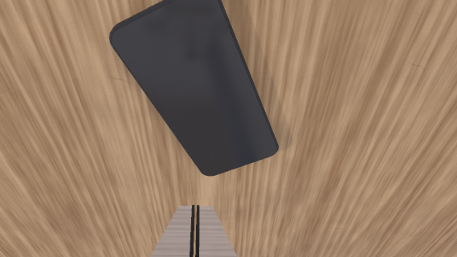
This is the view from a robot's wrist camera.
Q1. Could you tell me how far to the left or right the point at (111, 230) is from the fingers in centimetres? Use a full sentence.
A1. The lateral offset of the point at (111, 230) from the gripper fingertips is 10.3 cm left.

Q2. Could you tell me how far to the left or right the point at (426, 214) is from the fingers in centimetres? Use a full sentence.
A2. The lateral offset of the point at (426, 214) from the gripper fingertips is 27.2 cm right.

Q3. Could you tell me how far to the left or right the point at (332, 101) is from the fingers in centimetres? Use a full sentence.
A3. The lateral offset of the point at (332, 101) from the gripper fingertips is 10.6 cm right.

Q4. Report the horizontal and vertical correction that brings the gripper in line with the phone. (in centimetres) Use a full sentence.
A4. The sideways and vertical offset from the gripper's axis to the phone is 0.0 cm right and 3.0 cm up.

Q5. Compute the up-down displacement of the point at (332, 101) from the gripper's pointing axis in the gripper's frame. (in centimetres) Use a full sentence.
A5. In the end effector frame, the vertical misalignment between the approach axis and the point at (332, 101) is 0.4 cm up.

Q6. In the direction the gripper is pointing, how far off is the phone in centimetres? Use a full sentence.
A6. The axial distance from the jaws to the phone is 8.7 cm.

